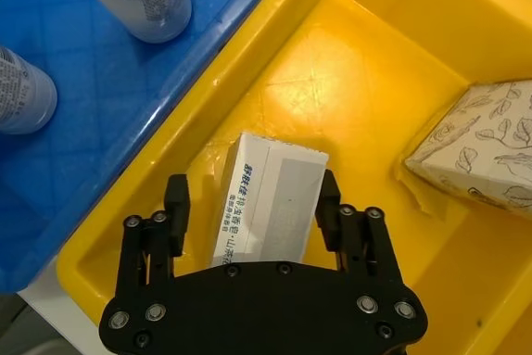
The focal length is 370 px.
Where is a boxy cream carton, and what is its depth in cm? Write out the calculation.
Position in the image: (277, 205)
Endpoints: (225, 198), (312, 219)
Size in the image = √((312 − 225)² + (219 − 198)²) = 89 px
Actual size ≈ 3.1 cm
Depth = focal length × actual size / size in the image = 370 × 3.1 / 89 = 12.9 cm
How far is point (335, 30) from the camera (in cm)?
23.3
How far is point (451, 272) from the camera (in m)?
0.198
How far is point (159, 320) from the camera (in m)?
0.100
